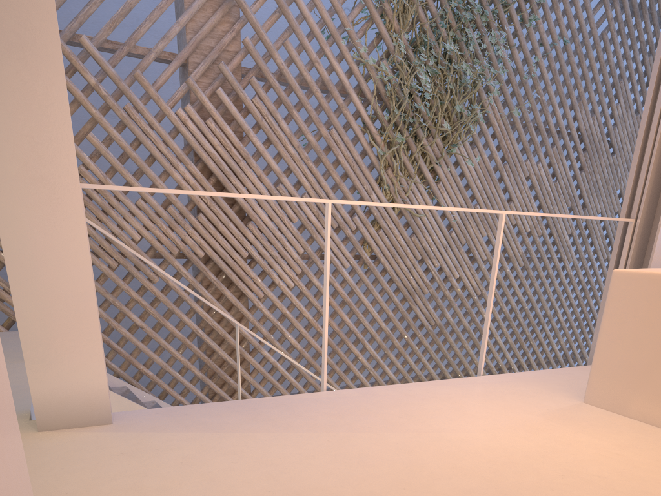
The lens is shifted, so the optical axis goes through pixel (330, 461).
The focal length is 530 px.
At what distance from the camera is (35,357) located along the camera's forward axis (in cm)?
108

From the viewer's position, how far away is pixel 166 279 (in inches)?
96.5

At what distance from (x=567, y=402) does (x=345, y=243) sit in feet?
6.18

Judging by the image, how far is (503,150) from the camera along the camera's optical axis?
3.23 m

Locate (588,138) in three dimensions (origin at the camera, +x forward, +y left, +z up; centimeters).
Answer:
(357, -173, 217)

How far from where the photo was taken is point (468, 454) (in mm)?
1085

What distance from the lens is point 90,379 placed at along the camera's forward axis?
3.73 feet

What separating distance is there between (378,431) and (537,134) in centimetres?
321

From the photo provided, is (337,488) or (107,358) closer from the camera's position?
(337,488)

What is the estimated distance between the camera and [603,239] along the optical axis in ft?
13.1

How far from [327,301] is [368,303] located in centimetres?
176

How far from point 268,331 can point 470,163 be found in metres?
1.43

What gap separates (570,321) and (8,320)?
3.78 meters

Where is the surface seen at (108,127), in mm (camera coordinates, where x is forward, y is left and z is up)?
(2132, 893, 1341)

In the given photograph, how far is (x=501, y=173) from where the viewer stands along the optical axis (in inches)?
129

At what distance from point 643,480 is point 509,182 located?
9.79ft

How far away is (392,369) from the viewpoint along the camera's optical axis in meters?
5.04

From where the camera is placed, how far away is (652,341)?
1.27 metres

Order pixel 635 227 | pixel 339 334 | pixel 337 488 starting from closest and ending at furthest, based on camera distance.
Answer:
pixel 337 488 → pixel 635 227 → pixel 339 334

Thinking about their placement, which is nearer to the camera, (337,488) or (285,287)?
(337,488)

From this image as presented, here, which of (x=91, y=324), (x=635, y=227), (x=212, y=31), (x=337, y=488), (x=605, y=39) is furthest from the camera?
(x=605, y=39)

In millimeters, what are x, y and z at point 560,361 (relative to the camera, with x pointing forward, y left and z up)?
(4249, -1841, 797)

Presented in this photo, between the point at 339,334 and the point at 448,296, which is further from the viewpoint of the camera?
the point at 448,296
